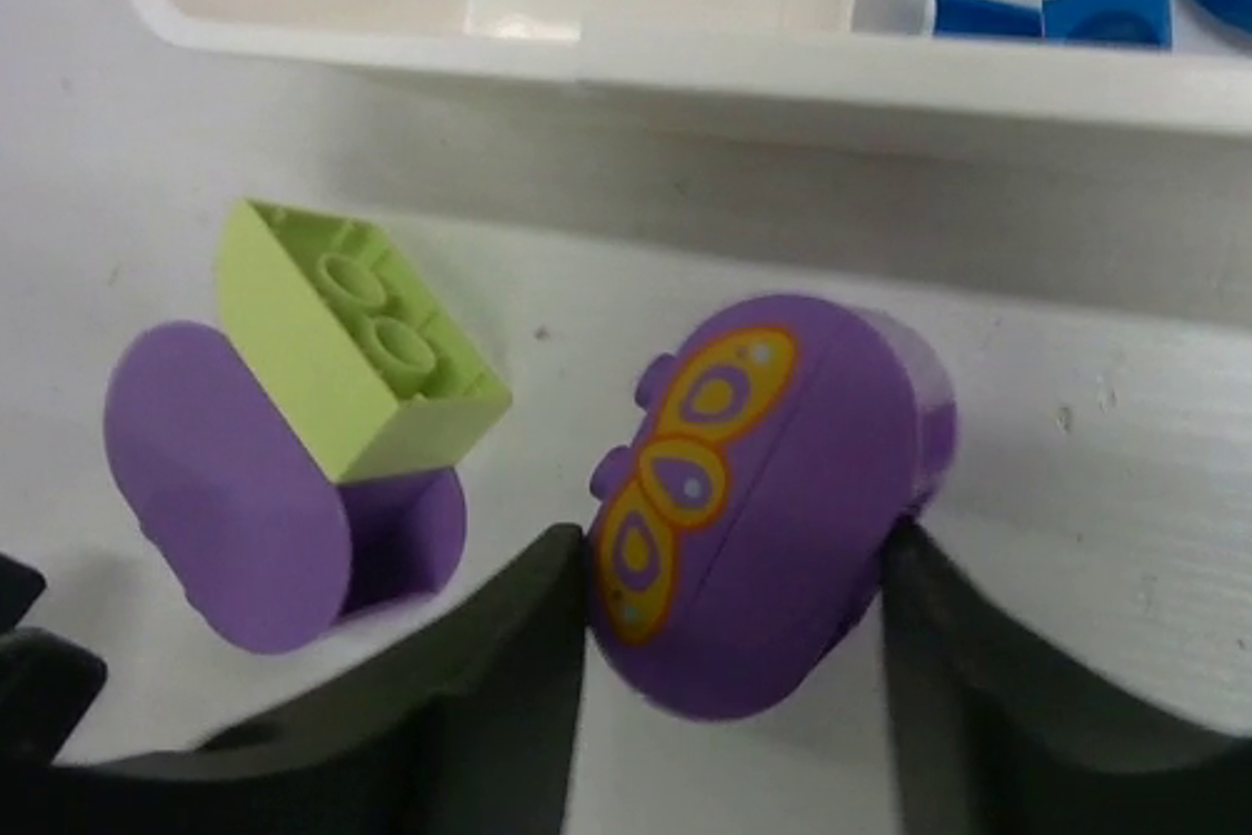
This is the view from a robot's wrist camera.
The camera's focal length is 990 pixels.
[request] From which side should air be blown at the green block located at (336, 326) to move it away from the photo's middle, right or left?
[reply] right
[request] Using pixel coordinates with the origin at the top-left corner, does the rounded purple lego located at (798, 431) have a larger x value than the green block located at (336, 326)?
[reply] yes
